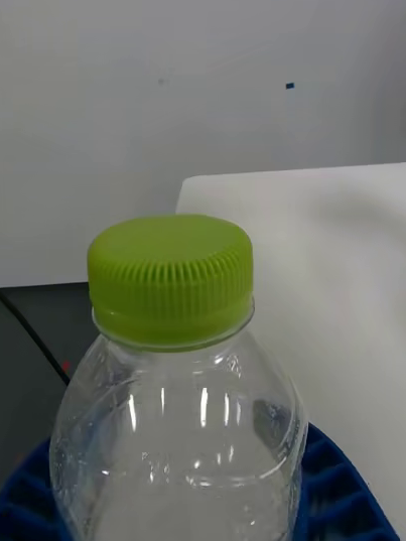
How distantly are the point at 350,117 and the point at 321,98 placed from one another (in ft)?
0.467

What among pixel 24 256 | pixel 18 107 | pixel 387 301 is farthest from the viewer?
pixel 24 256

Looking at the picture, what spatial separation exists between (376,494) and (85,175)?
65.27 inches

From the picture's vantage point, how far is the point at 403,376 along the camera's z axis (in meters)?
0.322

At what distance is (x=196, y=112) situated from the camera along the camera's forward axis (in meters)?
1.594

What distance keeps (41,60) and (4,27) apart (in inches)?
5.89

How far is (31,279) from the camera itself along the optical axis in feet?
6.229

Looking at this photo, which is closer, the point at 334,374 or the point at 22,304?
the point at 334,374

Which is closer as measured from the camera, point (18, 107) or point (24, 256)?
point (18, 107)

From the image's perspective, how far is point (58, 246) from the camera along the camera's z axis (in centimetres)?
182.5

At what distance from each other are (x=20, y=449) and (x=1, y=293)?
40.37 inches

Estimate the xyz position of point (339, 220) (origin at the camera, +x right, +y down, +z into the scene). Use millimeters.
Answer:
(210, -77, 627)

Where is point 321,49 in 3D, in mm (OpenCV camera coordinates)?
(438, -814, 1521)

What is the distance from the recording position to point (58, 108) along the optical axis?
1.552 meters

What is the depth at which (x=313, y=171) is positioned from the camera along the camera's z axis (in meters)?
0.869

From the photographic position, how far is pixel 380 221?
61.1cm

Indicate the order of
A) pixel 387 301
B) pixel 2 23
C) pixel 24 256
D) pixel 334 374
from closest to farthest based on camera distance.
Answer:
pixel 334 374
pixel 387 301
pixel 2 23
pixel 24 256

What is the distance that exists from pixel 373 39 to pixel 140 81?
868 millimetres

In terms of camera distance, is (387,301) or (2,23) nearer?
(387,301)

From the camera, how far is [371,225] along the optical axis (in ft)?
1.975

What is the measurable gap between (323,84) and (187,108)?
52.9 cm

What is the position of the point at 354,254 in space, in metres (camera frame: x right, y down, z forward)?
(0.195, -0.020, 0.522)

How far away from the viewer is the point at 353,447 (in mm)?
263
